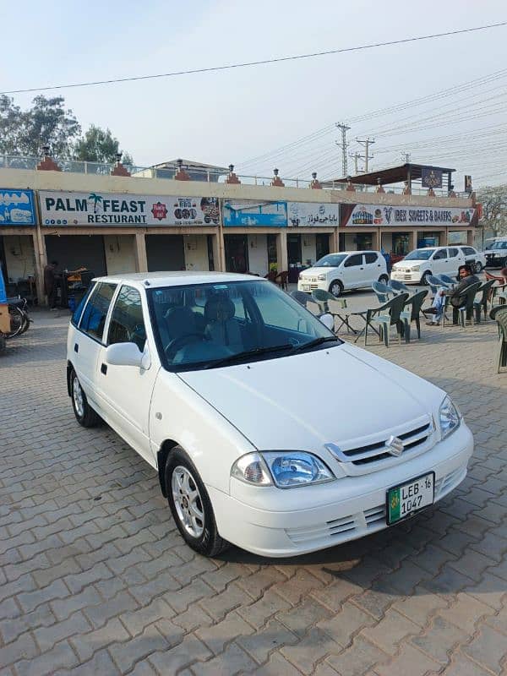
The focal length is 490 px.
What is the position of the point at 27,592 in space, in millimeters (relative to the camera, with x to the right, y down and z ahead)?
(-1269, 1431, 2730)

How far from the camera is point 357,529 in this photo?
2.48 m

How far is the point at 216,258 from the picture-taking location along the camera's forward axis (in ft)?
76.0

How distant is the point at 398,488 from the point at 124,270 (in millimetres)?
22819

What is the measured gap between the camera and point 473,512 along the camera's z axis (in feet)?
10.8

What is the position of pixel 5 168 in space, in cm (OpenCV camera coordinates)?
(-886, -605, 1736)

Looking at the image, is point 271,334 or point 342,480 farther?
point 271,334

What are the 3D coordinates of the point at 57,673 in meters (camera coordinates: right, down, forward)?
(-0.87, 1.50, 2.17)

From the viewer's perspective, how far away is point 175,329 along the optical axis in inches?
139

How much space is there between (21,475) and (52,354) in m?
6.05

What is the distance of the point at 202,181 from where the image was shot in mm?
22391

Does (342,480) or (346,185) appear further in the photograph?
(346,185)

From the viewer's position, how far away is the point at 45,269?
17.8 metres

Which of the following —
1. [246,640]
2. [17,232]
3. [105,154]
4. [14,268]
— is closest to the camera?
[246,640]

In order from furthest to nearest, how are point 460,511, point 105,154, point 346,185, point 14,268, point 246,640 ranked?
point 105,154 > point 346,185 > point 14,268 > point 460,511 > point 246,640

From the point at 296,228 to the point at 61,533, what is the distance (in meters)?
23.6

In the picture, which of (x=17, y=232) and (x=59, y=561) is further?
(x=17, y=232)

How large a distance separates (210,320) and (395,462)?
67.6 inches

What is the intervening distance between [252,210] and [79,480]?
20.8 m

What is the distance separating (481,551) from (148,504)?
226 cm

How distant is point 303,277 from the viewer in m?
19.0

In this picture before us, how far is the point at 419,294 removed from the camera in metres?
8.89

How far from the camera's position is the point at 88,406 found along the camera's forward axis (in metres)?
5.12
